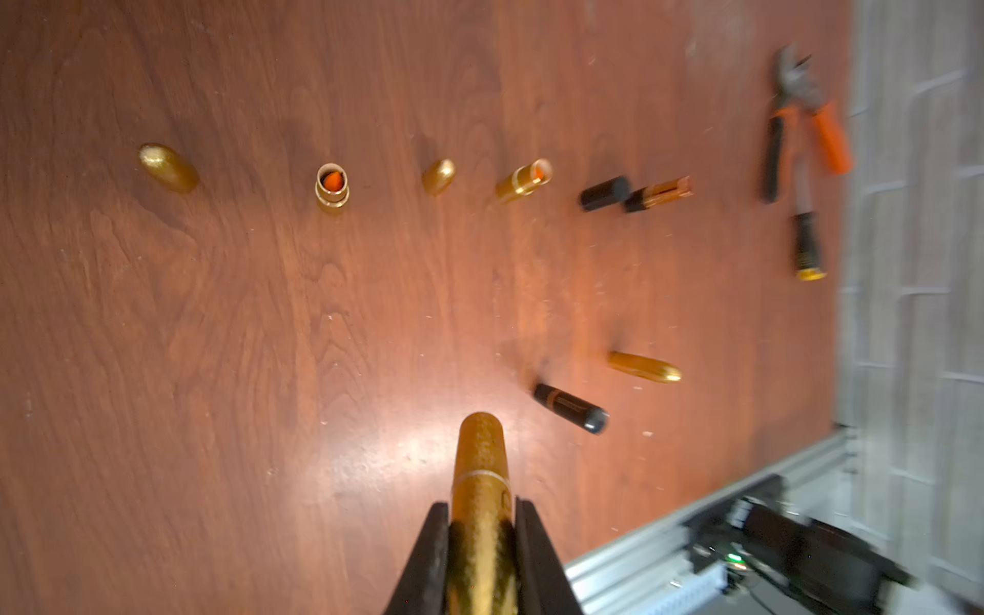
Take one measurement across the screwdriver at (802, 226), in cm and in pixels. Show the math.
True size ≈ 14.2 cm
Edges: (793, 173), (812, 280)
Size in the image = √((812 − 793)² + (280 − 173)²) = 109 px
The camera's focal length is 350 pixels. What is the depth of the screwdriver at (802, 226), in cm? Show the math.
Distance = focal length × true size / size in the image = 350 × 14.2 / 109 = 45.6 cm
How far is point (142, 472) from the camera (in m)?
0.221
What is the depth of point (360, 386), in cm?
26.8
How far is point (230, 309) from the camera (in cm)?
23.1
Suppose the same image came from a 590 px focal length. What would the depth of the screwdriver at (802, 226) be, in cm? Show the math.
Distance = focal length × true size / size in the image = 590 × 14.2 / 109 = 76.9 cm
